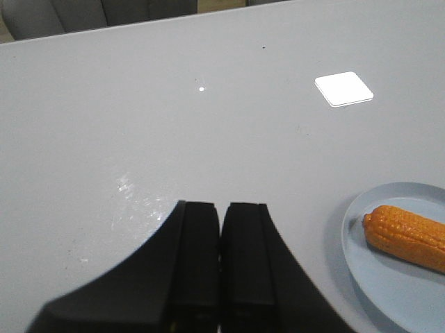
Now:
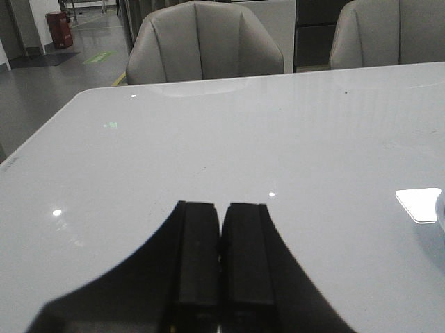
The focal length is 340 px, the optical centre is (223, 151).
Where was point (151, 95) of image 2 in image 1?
[42, 60]
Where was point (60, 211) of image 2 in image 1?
out of view
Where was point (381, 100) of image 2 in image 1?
[299, 59]
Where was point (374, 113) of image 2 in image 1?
[292, 82]
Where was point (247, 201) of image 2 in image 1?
hidden
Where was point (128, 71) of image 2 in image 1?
[6, 15]
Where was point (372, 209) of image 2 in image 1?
[288, 228]
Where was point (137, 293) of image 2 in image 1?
on the gripper
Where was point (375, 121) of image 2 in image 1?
[293, 95]
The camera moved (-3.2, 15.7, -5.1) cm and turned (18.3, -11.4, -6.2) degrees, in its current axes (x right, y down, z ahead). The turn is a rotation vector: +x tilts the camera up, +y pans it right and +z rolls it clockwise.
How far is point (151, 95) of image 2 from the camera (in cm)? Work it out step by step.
Same point in image 1: (42, 60)
Lens distortion: small
Corrected for the turn = (42, 60) rotated by (-18.3, 11.4, 6.2) degrees = (131, 160)
Parallax in y = 160 - 95 = 65 px
Pixels from centre = 160 - 151 = 9 px
Depth = (focal length * move down - pixels from centre * move ahead) / parallax = (340 * 15.7 - 9 * (-5.1)) / 65 = (5338 - (-45.9)) / 65 = 5383.9 / 65 = 82.8 cm
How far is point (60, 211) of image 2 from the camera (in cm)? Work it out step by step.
Same point in image 1: out of view, so can't triangulate
Estimated depth ~ 42.2 cm
